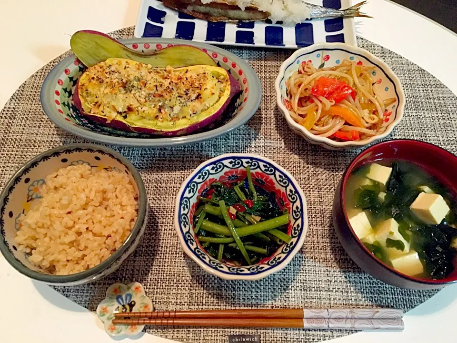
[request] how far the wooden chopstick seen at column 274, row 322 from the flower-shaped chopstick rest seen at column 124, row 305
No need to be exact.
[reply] around 12 cm
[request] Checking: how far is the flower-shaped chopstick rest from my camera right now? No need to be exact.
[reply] around 36 cm
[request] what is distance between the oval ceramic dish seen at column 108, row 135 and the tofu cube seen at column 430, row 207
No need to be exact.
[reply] around 29 cm
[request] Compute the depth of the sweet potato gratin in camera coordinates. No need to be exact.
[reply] around 43 cm
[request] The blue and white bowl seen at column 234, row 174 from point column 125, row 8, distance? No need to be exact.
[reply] around 28 cm
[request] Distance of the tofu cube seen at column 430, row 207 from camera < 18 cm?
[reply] nope
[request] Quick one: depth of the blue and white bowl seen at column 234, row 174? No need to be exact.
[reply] around 39 cm
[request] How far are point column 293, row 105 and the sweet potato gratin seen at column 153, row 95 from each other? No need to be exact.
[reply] around 14 cm
